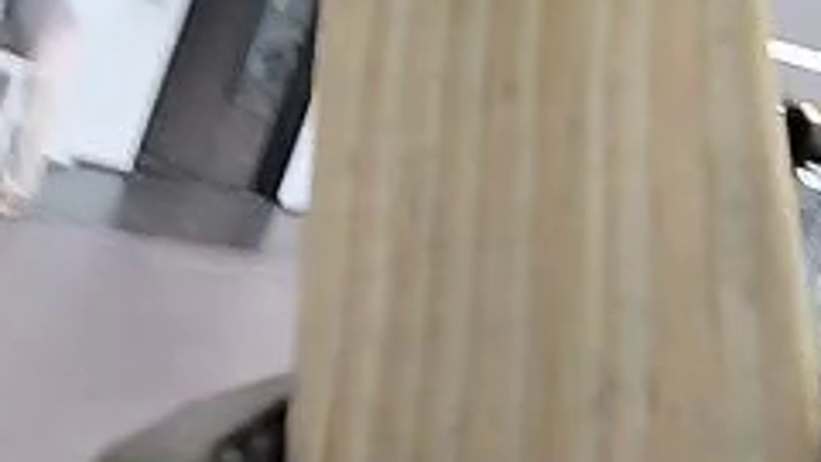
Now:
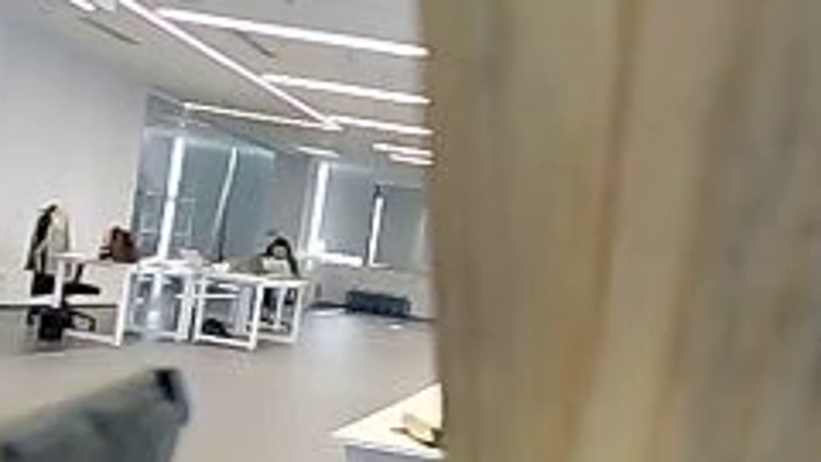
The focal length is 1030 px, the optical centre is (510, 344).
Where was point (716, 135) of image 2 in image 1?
moved
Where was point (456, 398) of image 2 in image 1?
moved
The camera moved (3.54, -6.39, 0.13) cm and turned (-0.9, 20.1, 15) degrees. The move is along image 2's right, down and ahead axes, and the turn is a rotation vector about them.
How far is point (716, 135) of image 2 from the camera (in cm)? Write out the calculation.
Match in image 1: it moved, so can't triangulate
Estimated depth ≈ 5.0 cm
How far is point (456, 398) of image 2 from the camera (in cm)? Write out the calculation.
Match in image 1: it moved, so can't triangulate
Estimated depth ≈ 6.6 cm
